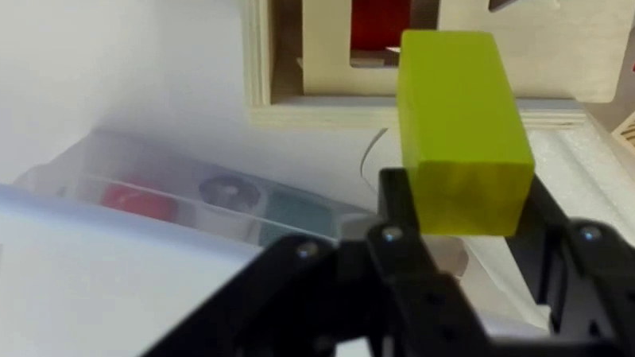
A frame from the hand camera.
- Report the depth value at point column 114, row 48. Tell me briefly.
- 36.8 cm or so.
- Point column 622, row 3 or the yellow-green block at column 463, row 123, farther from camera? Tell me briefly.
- Point column 622, row 3.
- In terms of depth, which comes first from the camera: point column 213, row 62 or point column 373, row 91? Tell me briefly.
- Point column 373, row 91 is nearer the lens.
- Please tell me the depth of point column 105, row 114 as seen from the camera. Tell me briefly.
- The depth is 39.1 cm.
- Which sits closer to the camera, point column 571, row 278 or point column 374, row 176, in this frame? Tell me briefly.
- That would be point column 571, row 278.
